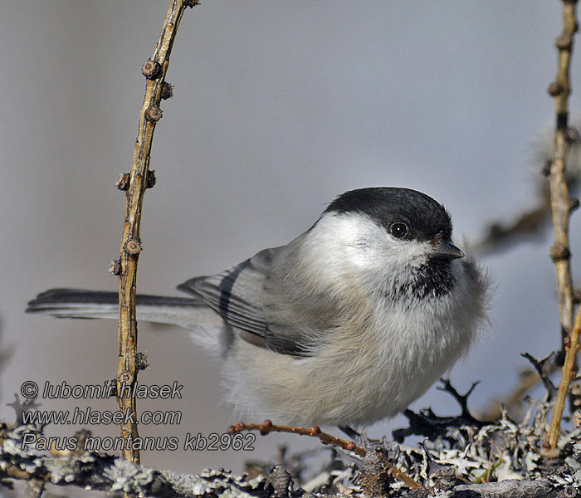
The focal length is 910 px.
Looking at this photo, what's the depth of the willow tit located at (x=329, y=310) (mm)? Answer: approximately 234 millimeters
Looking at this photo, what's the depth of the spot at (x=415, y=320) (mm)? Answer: approximately 223 millimeters
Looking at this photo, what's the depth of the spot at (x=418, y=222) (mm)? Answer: approximately 225 millimeters
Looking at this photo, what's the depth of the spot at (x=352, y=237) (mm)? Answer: approximately 236 millimeters
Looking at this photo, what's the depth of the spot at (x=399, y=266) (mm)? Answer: approximately 227 millimeters
